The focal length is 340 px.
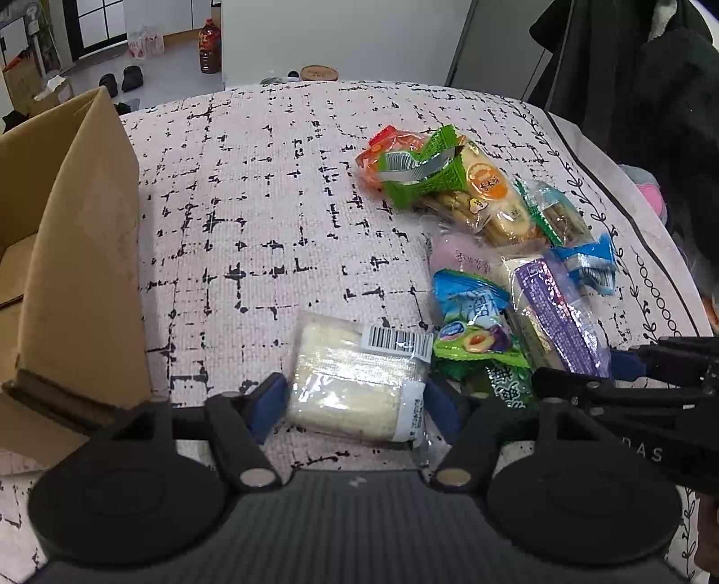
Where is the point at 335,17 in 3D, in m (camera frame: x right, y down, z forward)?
(-0.072, -1.027, 0.890)

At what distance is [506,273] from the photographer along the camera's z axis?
0.609 feet

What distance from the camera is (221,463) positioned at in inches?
2.46

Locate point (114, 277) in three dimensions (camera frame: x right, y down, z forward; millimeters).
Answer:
(-113, -10, 127)

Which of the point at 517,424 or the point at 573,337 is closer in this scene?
the point at 517,424

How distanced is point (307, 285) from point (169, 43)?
246.0 cm

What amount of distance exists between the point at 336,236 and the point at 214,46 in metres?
1.582

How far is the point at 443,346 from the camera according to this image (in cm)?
15.1

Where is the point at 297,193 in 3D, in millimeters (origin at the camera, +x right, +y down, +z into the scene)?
(-41, -75, 226)

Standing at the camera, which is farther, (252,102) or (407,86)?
(407,86)

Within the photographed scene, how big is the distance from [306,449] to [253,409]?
56mm

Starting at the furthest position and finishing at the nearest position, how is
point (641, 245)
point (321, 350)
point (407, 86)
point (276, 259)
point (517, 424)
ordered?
point (407, 86) > point (641, 245) > point (276, 259) > point (321, 350) > point (517, 424)

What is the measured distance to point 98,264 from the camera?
0.112m

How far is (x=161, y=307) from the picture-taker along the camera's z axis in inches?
6.70

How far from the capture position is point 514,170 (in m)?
0.271

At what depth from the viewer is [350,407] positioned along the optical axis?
139 millimetres

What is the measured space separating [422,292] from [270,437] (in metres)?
0.118

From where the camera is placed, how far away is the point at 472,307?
16.0cm

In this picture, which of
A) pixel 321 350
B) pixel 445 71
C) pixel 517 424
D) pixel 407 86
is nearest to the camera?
pixel 517 424

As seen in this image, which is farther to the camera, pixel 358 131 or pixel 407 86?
pixel 407 86

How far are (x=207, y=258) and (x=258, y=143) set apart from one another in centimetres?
12.3

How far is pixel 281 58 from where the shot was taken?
1.002 m

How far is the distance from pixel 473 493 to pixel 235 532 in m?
0.045
